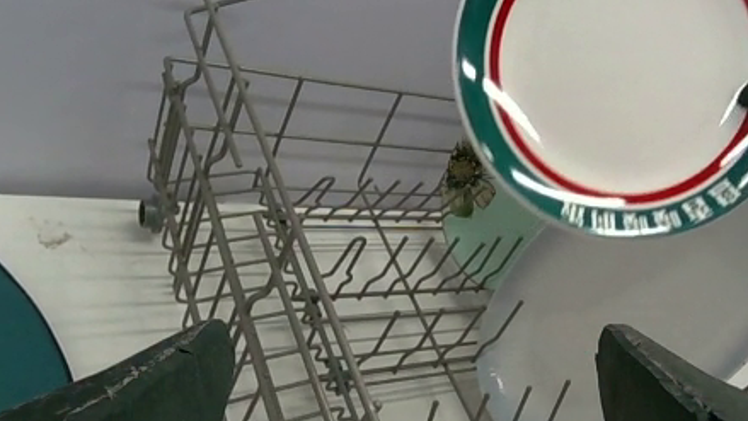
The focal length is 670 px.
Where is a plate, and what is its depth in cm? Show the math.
Position in the image: (621, 16)
Opposite edges: (463, 2), (742, 85)
Size in pixels = sqrt((742 - 463)^2 + (85 - 2)^2) = 291 px
Actual size ≈ 16.5 cm
Depth = focal length * actual size / size in pixels = 670 * 16.5 / 291 = 38.0 cm
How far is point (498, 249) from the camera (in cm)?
68.5
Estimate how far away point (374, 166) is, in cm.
73.3
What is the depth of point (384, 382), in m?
0.592
